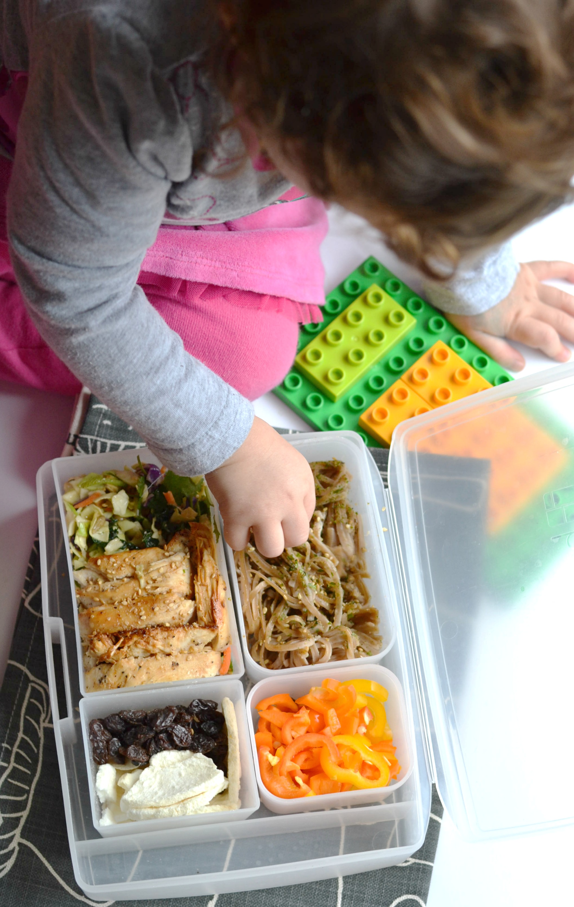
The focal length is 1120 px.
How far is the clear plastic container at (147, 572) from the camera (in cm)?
54.3
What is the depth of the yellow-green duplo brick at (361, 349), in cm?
59.2
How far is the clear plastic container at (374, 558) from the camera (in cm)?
54.3
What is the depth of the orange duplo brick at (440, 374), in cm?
59.0
